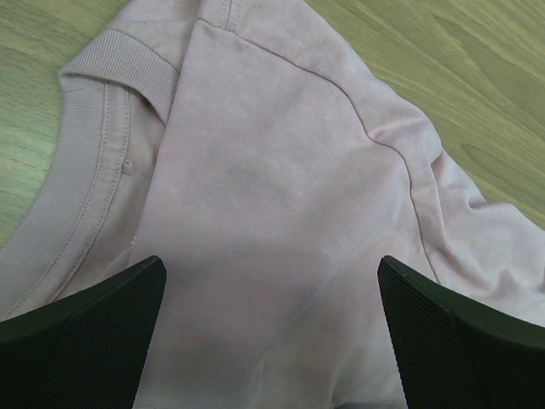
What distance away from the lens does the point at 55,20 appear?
166mm

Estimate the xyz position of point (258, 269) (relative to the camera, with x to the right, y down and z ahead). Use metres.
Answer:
(-0.006, 0.030, 0.174)

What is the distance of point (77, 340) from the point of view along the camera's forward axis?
0.292 ft

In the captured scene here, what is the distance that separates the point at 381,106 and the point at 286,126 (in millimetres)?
57

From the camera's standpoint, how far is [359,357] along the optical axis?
0.644ft

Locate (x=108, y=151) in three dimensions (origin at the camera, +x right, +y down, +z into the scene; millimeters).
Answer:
(-71, -23, 167)

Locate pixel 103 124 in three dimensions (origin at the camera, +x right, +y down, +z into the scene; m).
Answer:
(-0.073, -0.034, 0.166)

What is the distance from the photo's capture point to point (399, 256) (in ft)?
0.692

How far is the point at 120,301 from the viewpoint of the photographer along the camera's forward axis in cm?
11.1

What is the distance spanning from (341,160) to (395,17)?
0.111 meters

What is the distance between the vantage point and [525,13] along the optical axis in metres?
0.289

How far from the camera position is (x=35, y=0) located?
0.164m

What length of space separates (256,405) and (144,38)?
177 millimetres

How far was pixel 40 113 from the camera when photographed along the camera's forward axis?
0.531ft

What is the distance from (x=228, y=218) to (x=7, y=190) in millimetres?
90

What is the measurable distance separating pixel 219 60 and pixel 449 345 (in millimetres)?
154

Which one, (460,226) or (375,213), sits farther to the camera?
(460,226)

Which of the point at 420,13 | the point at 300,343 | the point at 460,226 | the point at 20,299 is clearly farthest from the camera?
the point at 420,13

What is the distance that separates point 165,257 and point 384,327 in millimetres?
124

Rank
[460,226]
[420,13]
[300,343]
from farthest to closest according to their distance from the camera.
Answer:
[420,13] > [460,226] > [300,343]

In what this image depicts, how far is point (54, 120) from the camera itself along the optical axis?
164 millimetres

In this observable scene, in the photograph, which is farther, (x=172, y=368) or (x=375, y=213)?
(x=375, y=213)

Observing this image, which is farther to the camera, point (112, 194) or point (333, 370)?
point (333, 370)
